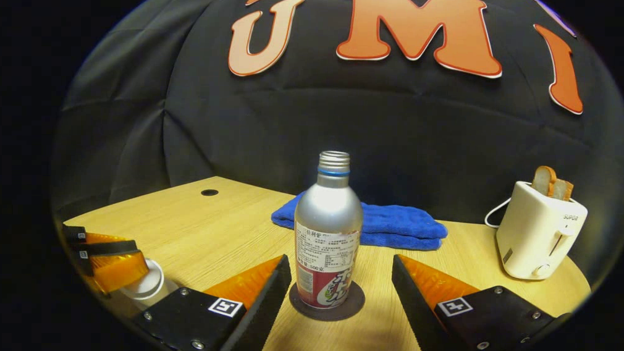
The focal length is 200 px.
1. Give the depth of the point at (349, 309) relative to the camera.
6.3 inches
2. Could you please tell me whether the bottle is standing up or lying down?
The bottle is standing upright.
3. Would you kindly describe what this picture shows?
A silver bottle with a printed label stands between the gripper's black and orange fingers on a wooden table, with a blue towel behind it, a white toaster holding bread to the right, and orange letters on a dark cloth backdrop.
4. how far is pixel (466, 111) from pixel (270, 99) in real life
16.6 inches
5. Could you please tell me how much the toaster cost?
Sorry, I can't tell its price.
